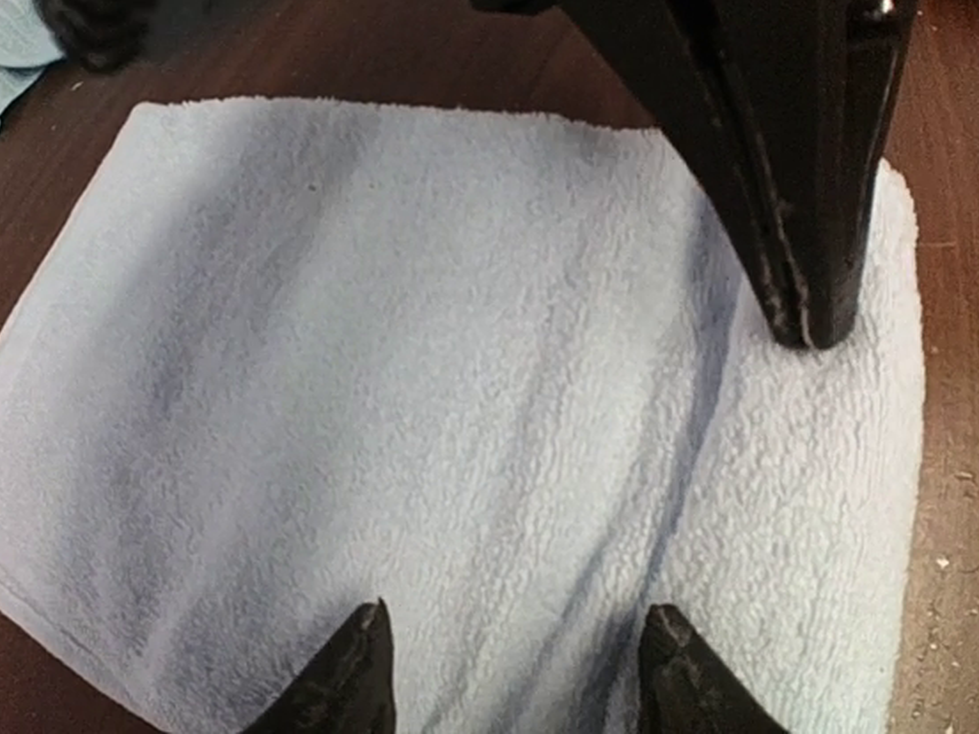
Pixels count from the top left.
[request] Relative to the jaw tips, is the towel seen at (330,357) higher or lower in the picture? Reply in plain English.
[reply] The towel seen at (330,357) is higher in the picture.
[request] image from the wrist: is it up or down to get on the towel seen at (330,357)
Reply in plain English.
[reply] The gripper, to aim squarely at the towel seen at (330,357), must move in the image up.
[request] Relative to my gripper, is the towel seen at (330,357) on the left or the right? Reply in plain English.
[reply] Relative to the gripper, the towel seen at (330,357) is on the left.
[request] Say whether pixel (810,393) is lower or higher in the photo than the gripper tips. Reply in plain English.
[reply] In the photo, pixel (810,393) appears higher than the gripper tips.
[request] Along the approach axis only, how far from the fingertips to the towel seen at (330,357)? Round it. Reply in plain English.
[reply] Looking down the gripper's axis, the fingertips are behind the towel seen at (330,357) by 5cm.
